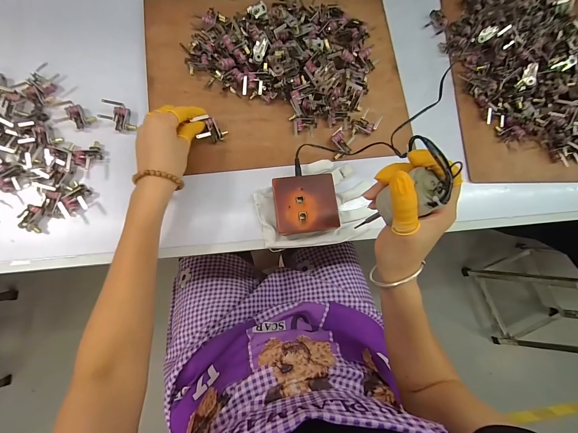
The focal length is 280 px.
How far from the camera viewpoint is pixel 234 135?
1.340ft

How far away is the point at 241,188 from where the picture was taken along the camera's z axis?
403 mm

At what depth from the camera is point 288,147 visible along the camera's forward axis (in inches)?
16.20

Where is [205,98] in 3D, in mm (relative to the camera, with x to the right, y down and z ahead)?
(-126, -177, 414)

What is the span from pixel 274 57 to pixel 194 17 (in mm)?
161

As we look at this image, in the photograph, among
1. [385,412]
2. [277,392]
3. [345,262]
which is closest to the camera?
[385,412]

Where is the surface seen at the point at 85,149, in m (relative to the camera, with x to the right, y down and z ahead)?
(-0.286, -0.094, 0.386)

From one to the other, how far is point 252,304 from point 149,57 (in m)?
0.43

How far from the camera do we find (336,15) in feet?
1.47

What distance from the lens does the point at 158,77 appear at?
408 mm

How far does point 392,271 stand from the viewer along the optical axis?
277 mm

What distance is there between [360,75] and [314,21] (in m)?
0.12

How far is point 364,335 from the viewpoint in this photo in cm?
46.0

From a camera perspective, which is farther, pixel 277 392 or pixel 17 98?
pixel 17 98

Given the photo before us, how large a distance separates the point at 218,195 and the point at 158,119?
123mm

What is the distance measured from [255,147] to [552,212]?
466 mm

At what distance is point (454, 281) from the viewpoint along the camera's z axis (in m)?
1.21

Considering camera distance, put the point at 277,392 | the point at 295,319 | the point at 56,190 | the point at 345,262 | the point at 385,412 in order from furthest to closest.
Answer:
the point at 345,262 > the point at 295,319 > the point at 56,190 > the point at 277,392 > the point at 385,412

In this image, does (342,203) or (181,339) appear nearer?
(342,203)

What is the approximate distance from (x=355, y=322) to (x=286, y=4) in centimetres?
53.9

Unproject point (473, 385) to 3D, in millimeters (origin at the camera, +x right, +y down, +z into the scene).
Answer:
(860, 791, 1286)

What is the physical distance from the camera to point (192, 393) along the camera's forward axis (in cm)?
40.6
